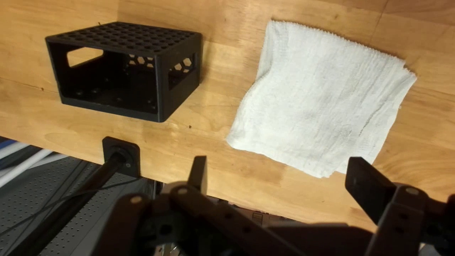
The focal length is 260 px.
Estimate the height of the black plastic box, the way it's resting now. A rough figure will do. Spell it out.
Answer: fourteen centimetres
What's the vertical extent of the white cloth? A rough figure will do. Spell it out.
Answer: two centimetres
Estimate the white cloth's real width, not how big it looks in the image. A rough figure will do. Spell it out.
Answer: twenty centimetres
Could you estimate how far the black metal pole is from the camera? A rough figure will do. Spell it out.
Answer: thirty-five centimetres
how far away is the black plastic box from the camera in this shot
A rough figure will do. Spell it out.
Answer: forty-two centimetres
